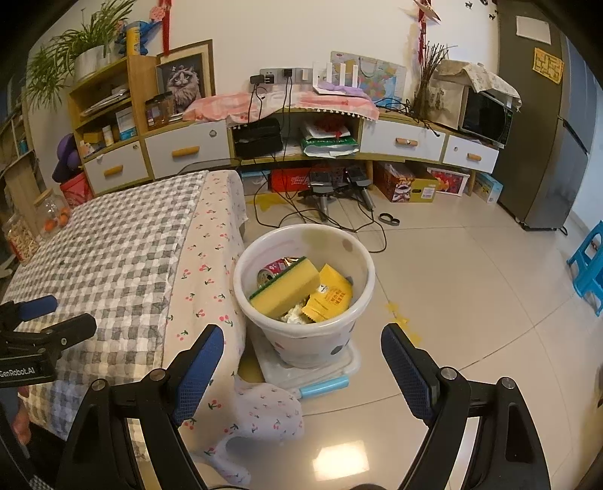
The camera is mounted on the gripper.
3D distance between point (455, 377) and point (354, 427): 0.448 meters
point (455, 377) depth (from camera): 0.064 meters
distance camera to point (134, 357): 0.184 meters
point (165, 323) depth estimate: 0.223 meters
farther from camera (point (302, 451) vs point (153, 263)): point (302, 451)
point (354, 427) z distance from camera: 0.393 meters
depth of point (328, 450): 0.358 meters
